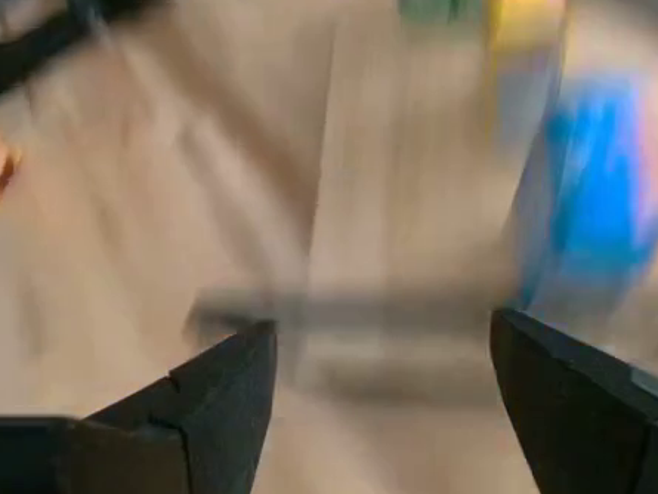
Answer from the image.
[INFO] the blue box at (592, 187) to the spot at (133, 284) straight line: 38.0 cm.
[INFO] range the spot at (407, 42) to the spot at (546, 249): 28.4 cm.
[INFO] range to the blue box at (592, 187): 18.3 cm.
